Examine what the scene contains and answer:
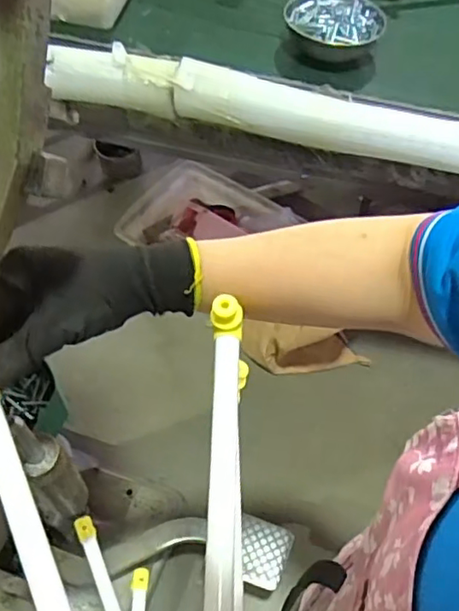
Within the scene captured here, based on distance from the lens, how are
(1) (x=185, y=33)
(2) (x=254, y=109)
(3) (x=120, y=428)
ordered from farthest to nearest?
(3) (x=120, y=428) → (1) (x=185, y=33) → (2) (x=254, y=109)

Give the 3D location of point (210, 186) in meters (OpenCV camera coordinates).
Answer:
(-0.050, -0.366, 1.916)

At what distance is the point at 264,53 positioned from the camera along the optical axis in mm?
996

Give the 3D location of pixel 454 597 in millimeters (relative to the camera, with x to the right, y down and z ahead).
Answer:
(78, 102, 194)

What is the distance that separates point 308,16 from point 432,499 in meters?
0.862

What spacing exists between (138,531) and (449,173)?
3.052 ft

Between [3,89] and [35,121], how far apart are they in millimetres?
19

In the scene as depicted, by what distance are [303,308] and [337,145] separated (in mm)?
540

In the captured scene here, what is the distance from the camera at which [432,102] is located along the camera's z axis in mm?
877

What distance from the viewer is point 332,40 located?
35.22 inches

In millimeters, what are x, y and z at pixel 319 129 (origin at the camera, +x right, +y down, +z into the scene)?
(131, -245, 856)

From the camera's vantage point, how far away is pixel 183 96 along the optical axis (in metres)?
0.882

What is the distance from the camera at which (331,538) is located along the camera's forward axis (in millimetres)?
1320

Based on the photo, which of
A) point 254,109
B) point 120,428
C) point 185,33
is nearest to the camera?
point 254,109

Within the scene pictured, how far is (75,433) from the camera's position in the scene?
4.790ft

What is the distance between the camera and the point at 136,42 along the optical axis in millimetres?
940

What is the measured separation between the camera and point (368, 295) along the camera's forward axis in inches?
15.23

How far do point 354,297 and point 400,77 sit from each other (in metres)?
0.650

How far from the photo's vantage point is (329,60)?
908 mm

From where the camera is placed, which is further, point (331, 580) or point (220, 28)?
point (220, 28)

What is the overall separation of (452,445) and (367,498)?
124.7cm

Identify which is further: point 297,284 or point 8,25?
point 297,284

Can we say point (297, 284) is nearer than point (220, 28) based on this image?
Yes
